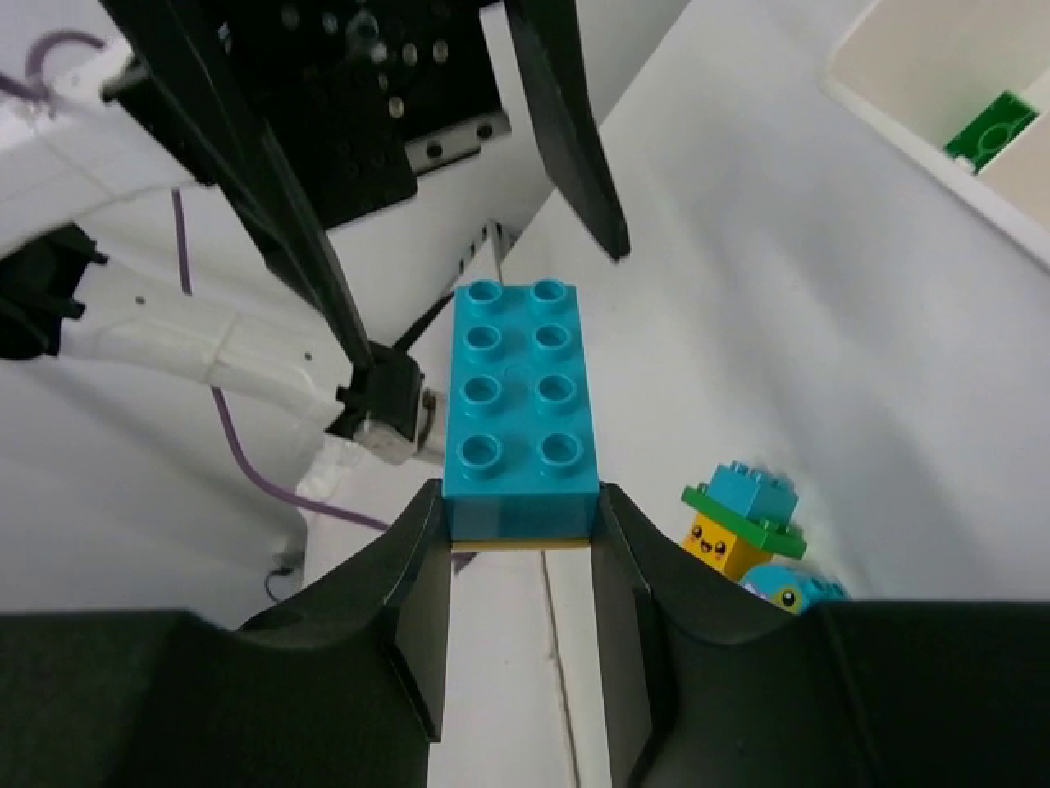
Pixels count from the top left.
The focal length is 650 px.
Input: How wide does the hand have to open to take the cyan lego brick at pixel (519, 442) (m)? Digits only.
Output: 0.031
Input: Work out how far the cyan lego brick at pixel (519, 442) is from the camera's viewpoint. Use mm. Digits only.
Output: 136
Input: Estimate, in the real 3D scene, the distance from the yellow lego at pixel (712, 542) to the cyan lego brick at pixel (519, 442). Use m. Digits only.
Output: 0.230
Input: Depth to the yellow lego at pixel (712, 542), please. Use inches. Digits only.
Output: 13.2
